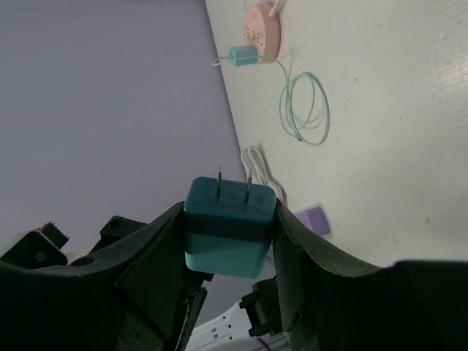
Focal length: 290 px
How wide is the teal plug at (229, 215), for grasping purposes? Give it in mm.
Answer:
Roughly 38 mm.
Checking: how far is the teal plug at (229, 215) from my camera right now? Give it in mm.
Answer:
Roughly 122 mm.
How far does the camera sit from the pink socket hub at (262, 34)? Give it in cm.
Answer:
Roughly 48.3 cm.
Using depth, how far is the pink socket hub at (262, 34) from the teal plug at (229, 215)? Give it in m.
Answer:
Roughly 0.443 m.
